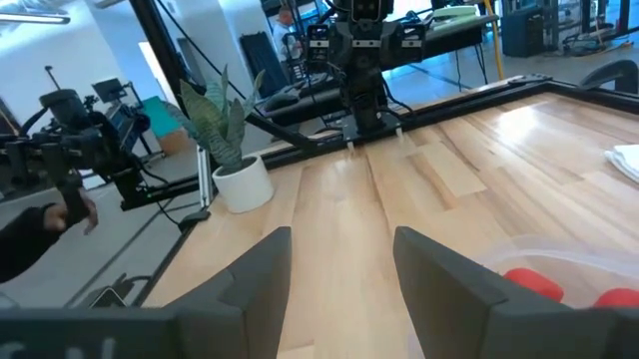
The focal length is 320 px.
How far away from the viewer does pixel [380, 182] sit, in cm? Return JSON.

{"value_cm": 51.8}

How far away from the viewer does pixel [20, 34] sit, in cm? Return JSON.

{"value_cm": 371.5}

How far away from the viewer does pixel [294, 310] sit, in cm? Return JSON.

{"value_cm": 32.7}

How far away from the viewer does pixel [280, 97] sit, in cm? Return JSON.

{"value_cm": 109.7}

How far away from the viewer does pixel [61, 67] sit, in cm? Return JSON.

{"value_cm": 387.2}

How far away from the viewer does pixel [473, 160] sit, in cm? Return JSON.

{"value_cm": 49.1}

